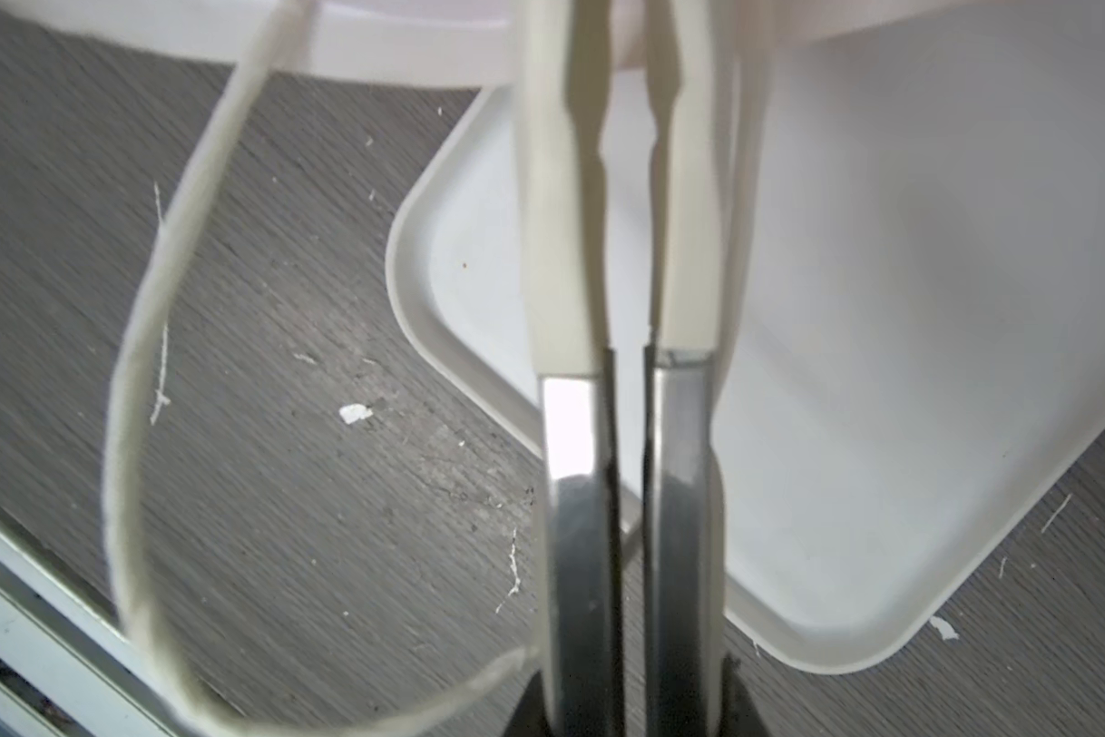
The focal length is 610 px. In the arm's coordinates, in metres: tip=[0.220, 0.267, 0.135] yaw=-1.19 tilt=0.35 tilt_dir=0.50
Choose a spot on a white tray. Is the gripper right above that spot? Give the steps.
White tray: at (1041, 166)
Spot straight below the gripper: (645, 459)
Offset right in the picture ≈ 0.133 m
Offset up in the picture ≈ 0.095 m
Picture right, in the arm's axes = (cos(yaw), sin(yaw)) = (cos(-1.19), sin(-1.19)) = (0.372, -0.928)
Picture up, in the arm's axes = (-sin(yaw), cos(yaw)) = (0.928, 0.372)
Move = offset right * picture right + offset up * picture up = 0.133 * (0.372, -0.928) + 0.095 * (0.928, 0.372) = (0.138, -0.088) m
Goal = tip + move = (0.220, 0.267) + (0.138, -0.088) = (0.358, 0.179) m
Length of the move = sqrt(0.138^2 + (-0.088)^2) = 0.164 m
Lined up (within 0.02 m)? 0.164 >= 0.02, so no
